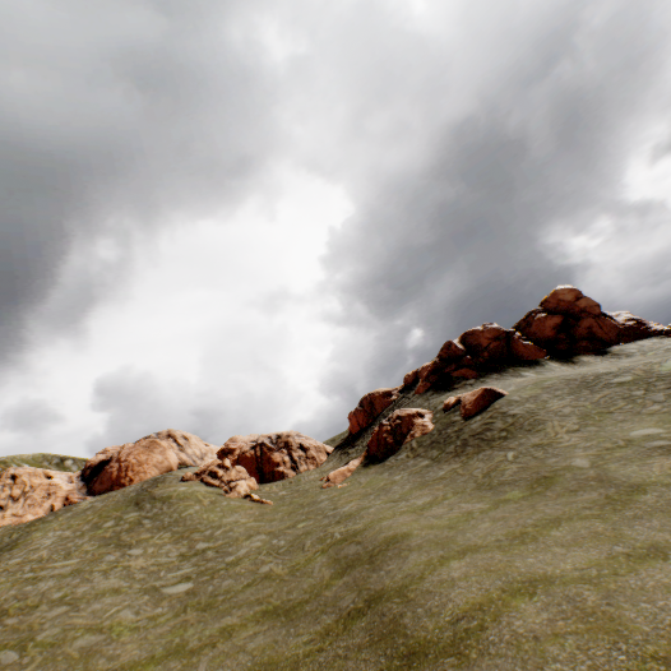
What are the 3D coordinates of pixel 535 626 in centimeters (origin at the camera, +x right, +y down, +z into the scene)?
(348, 513, 709)

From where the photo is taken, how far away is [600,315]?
41.1 meters

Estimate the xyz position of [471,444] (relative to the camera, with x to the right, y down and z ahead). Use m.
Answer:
(7.69, 6.33, 23.40)

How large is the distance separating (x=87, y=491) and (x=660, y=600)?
50216 mm

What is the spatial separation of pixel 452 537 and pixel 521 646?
6.31m

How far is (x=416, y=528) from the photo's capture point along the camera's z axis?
48.1 feet

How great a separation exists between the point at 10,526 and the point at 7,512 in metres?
5.28

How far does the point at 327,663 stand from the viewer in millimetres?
8809

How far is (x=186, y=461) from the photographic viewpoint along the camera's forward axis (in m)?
64.0

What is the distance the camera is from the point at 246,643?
1121 centimetres

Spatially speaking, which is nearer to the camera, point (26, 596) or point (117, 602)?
point (117, 602)

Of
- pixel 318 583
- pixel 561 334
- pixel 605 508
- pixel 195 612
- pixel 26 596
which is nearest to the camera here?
pixel 605 508

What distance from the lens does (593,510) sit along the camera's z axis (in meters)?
12.1

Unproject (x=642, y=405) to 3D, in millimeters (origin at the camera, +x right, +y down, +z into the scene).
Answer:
(14320, 3365, 19755)

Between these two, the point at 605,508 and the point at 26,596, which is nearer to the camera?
the point at 605,508

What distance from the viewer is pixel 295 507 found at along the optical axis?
26416mm

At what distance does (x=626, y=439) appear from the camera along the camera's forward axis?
16.8 metres

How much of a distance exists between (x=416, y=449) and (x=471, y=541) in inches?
621

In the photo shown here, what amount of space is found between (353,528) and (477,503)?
532 centimetres

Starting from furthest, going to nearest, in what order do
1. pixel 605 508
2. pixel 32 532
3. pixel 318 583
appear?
pixel 32 532
pixel 318 583
pixel 605 508

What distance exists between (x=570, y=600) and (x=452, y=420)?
2091 centimetres

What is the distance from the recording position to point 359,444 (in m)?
40.7

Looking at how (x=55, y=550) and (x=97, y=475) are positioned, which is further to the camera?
(x=97, y=475)
